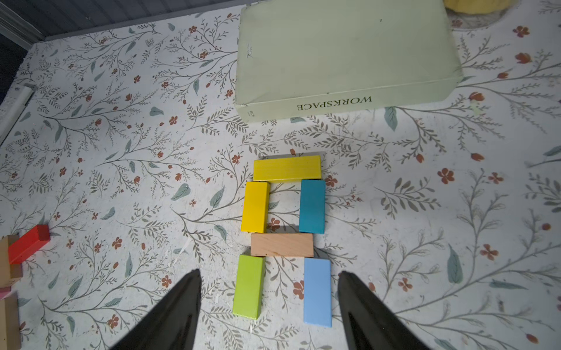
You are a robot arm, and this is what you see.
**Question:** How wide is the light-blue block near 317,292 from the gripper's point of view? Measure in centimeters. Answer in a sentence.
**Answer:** The real-world width of the light-blue block near 317,292 is close to 2.9 centimeters.

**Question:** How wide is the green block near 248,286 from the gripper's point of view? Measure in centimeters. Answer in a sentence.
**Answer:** The real-world width of the green block near 248,286 is close to 3.3 centimeters.

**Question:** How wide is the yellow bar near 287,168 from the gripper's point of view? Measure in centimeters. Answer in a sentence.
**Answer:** The real-world width of the yellow bar near 287,168 is close to 3.1 centimeters.

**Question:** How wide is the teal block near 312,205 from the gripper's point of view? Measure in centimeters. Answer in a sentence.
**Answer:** The real-world width of the teal block near 312,205 is close to 3.0 centimeters.

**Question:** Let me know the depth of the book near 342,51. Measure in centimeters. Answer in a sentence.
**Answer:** The depth of the book near 342,51 is 25.9 centimeters.

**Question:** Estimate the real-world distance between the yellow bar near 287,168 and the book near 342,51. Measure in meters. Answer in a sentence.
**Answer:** Going straight from the yellow bar near 287,168 to the book near 342,51 covers 0.161 meters.

